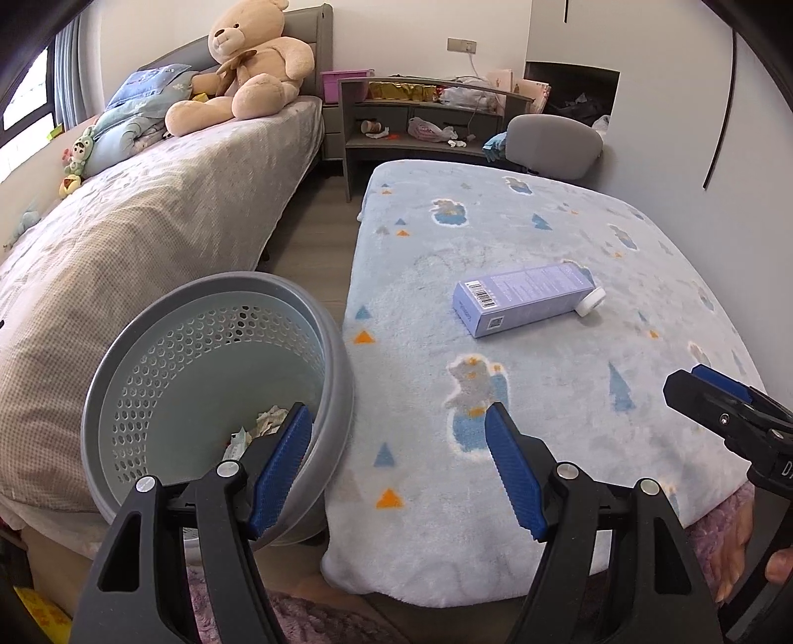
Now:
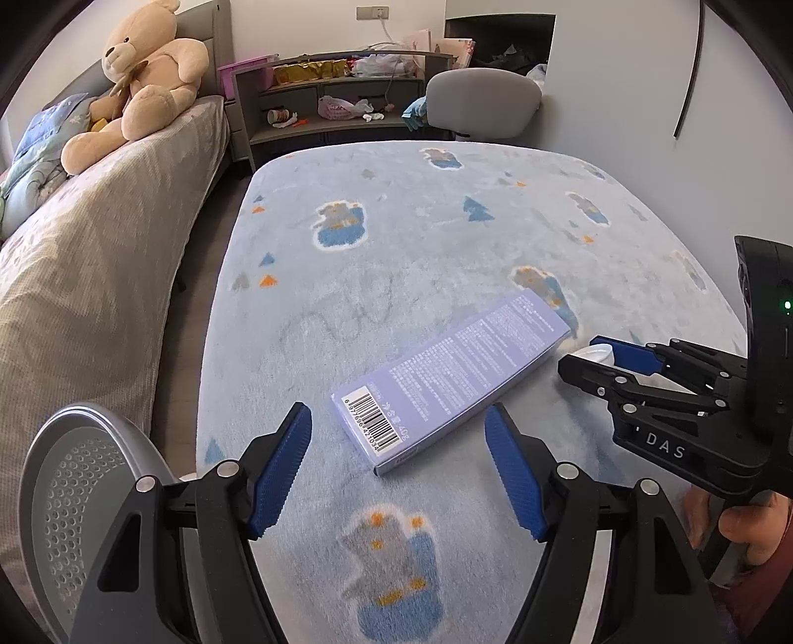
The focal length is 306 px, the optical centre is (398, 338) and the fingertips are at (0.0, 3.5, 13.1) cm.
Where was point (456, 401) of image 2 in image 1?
[526, 298]
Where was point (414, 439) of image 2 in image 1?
[504, 307]
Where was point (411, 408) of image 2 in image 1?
[502, 295]
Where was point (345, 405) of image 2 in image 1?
[466, 286]
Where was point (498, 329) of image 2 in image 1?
[550, 275]
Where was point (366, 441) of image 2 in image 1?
[477, 302]
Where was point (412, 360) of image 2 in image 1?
[503, 276]
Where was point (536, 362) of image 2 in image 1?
[570, 298]
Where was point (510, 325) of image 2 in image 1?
[557, 275]
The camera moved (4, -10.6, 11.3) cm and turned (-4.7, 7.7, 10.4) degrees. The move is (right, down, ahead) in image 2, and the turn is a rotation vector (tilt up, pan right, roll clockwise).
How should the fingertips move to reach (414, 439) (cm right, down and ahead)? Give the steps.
Same point in image 1: (504, 307)
Lens distortion: small
Without the rotation = (504, 307) rotated by (4.7, -7.7, -10.4) degrees = (452, 268)
Parallax in y = 268 - 439 = -171 px
Pixels from centre = 268 - 338 = -70 px
Depth = (focal length · move down - pixels from centre · move ahead) / parallax = (306 · (-10.6) - (-70) · 11.3) / (-171) = (-3243.6 - (-791)) / (-171) = -2452.6 / (-171) = 14.3 cm
Right of the camera ≈ 0.8 cm
Down from the camera ≈ 4.9 cm
From the fingertips = (right, down, depth) - fingertips = (0.8, 4.9, 14.3) - (0.0, 3.5, 13.1) = (0.8, 1.4, 1.2) cm
Between the fingers? maybe
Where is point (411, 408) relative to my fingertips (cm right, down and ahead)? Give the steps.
Same point in image 1: (502, 295)
Lens distortion: small
Without the rotation = (502, 295) rotated by (4.7, -7.7, -10.4) degrees = (448, 257)
Parallax in y = 257 - 408 = -151 px
Pixels from centre = 257 - 338 = -81 px
Depth = (focal length · move down - pixels from centre · move ahead) / parallax = (306 · (-10.6) - (-81) · 11.3) / (-151) = (-3243.6 - (-915.3)) / (-151) = -2328.3 / (-151) = 15.4 cm
Right of the camera = (x - centre x) · depth / focal length = (411 - 398) · 15.4 / 306 = 0.7 cm
Down from the camera = (y - centre y) · depth / focal length = (408 - 338) · 15.4 / 306 = 3.5 cm
From the fingertips = (right, down, depth) - fingertips = (0.7, 3.5, 15.4) - (0.0, 3.5, 13.1) = (0.7, 0.0, 2.3) cm
Between the fingers? no
